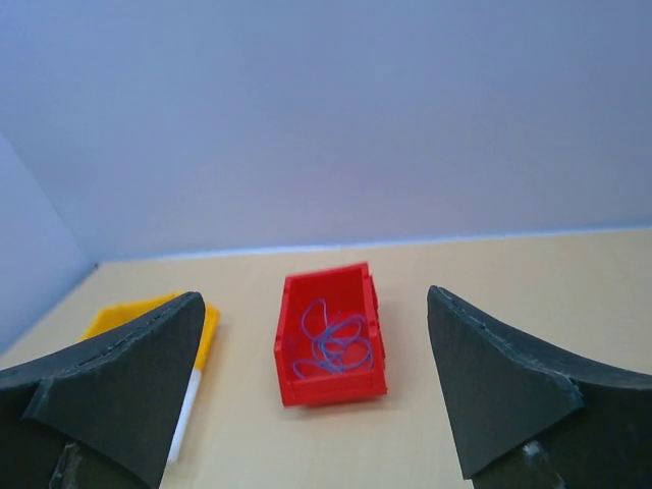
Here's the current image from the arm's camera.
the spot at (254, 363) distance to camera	55 cm
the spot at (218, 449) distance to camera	45 cm
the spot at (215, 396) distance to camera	52 cm
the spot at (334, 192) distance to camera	70 cm
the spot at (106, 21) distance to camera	62 cm
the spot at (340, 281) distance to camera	56 cm
